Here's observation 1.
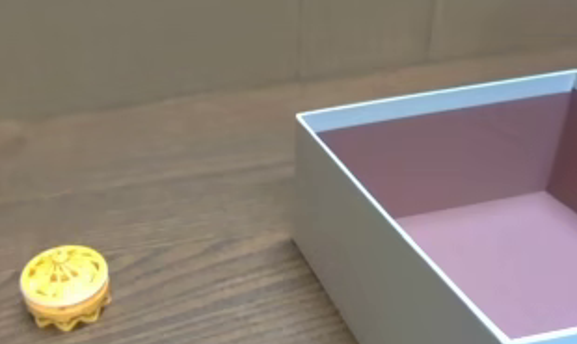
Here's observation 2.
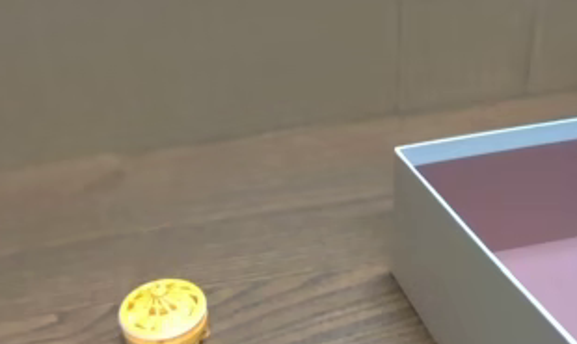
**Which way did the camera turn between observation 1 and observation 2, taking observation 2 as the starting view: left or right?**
Right

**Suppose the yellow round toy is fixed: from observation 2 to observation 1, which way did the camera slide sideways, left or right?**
Right

